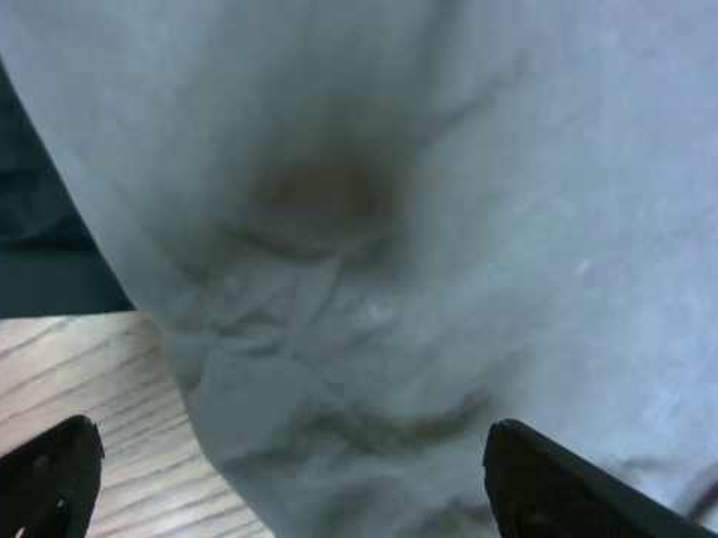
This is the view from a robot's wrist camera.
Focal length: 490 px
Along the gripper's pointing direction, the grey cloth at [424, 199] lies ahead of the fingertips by 2.0 inches.
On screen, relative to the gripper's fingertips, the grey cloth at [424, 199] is higher.
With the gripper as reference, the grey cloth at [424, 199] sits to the right.
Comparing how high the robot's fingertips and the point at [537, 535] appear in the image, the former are higher.
